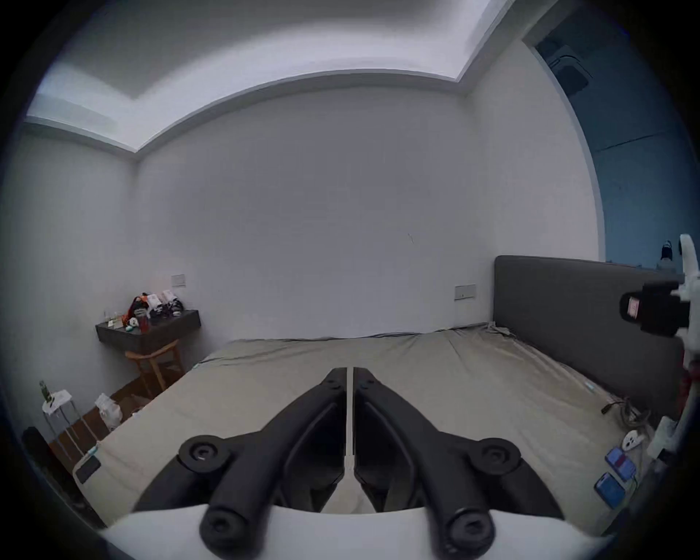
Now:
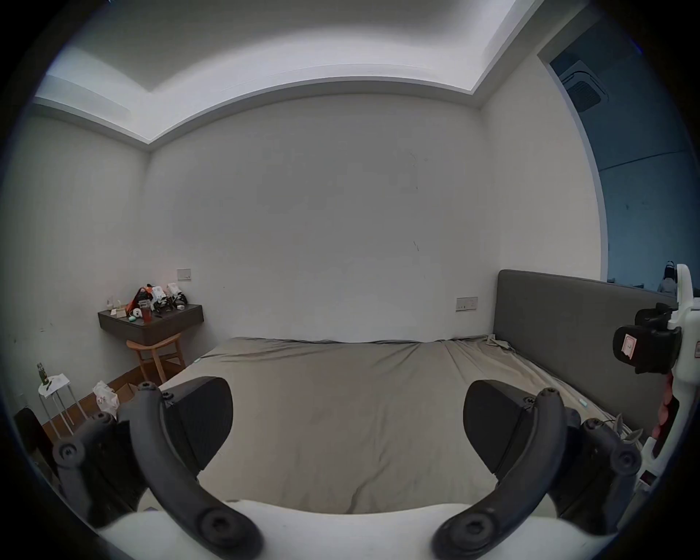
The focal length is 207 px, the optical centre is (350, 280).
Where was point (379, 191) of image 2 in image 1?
[369, 183]
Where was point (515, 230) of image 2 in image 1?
[509, 216]
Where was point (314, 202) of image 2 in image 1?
[304, 198]
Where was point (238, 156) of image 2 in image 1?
[226, 157]
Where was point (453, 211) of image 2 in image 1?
[445, 199]
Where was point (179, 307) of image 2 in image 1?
[176, 314]
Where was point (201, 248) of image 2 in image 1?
[194, 253]
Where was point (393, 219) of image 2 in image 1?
[385, 210]
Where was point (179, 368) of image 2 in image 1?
[178, 375]
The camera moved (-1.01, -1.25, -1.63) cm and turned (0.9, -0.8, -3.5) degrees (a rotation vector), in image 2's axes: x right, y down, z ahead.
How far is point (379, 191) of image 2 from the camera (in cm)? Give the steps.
Match in image 1: (369, 183)
Lens distortion: too large to triangulate
Depth ≈ 124.6 cm
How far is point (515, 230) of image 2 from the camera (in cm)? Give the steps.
Match in image 1: (509, 216)
Lens distortion: too large to triangulate
Depth ≈ 108.3 cm
